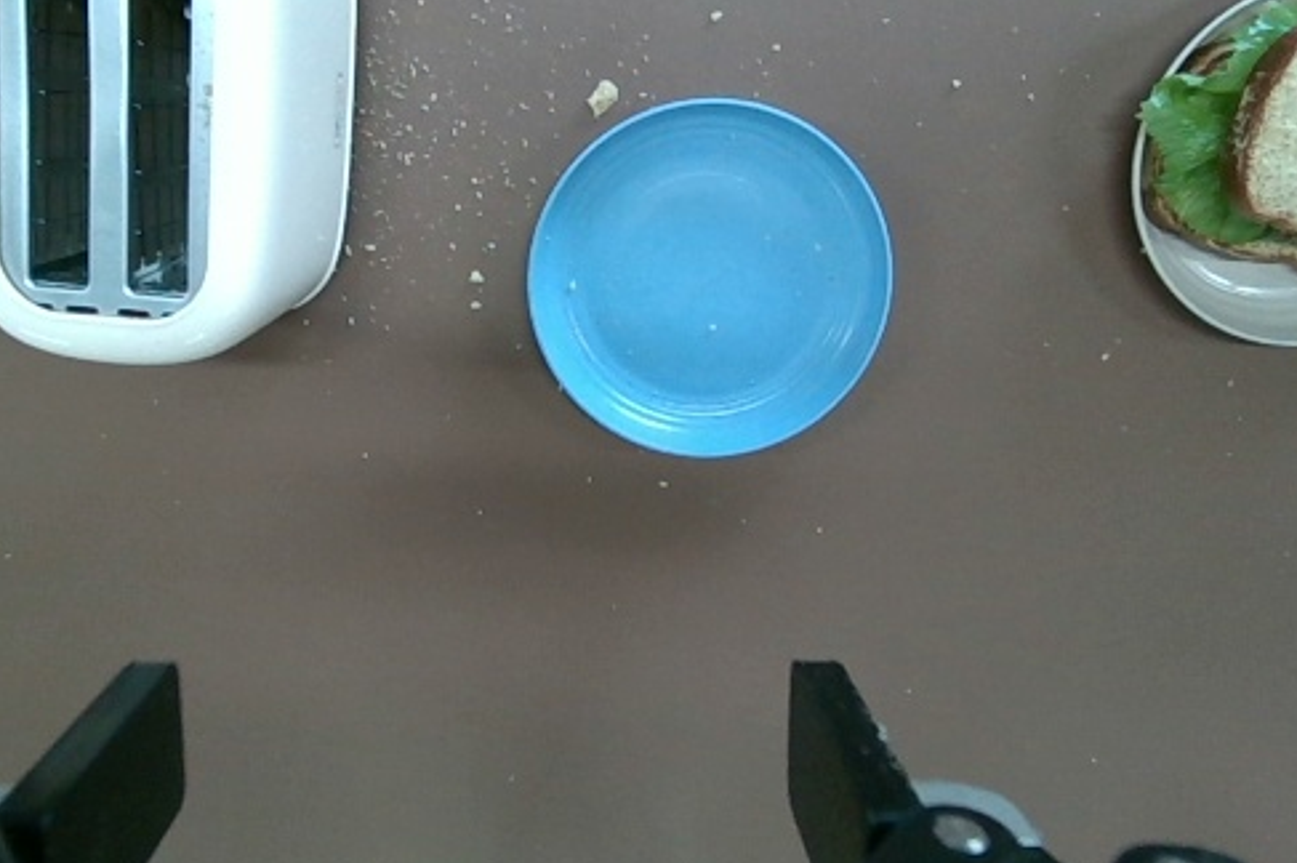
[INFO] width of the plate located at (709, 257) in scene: 7.7 in.
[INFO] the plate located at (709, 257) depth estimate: 22.6 in.
